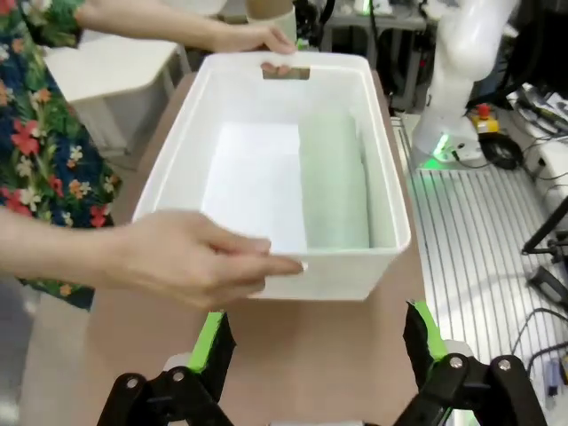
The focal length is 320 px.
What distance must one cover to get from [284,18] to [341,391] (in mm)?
656

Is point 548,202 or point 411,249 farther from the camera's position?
point 548,202

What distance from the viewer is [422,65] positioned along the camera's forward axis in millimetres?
1765

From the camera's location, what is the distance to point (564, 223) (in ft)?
2.15

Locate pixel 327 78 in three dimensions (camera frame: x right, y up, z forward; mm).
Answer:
(67, 222, 475)

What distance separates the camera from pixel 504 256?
673 mm

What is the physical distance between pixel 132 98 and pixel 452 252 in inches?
86.52

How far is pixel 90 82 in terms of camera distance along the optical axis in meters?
1.05

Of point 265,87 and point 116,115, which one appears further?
point 116,115

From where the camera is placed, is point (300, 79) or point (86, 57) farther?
point (86, 57)

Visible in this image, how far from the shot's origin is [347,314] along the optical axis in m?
0.50

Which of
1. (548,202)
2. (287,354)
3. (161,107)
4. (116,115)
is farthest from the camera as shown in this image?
(161,107)

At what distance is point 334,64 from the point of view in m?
0.46

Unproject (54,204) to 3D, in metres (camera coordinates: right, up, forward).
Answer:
(-0.468, 0.029, 0.538)

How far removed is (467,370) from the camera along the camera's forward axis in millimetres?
82

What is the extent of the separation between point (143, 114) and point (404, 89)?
1.90 m

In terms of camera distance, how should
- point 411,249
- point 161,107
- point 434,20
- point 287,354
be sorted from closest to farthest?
point 287,354, point 411,249, point 434,20, point 161,107

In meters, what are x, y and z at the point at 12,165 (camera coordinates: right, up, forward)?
(-0.484, 0.095, 0.421)

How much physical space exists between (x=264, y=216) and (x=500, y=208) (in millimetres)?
703

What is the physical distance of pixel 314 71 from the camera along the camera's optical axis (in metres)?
0.47

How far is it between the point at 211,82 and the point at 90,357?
519 mm

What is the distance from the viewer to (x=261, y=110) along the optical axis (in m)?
0.53

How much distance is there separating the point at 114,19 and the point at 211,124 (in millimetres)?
263
